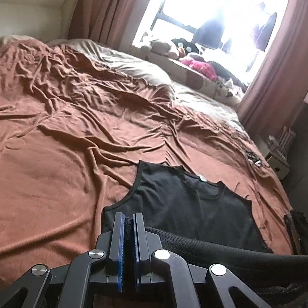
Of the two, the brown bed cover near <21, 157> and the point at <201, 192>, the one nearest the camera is the brown bed cover near <21, 157>.
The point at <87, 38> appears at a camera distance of 126.6 cm.
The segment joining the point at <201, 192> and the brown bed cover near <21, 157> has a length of 47.9 cm.
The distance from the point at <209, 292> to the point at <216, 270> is 1.1 cm.
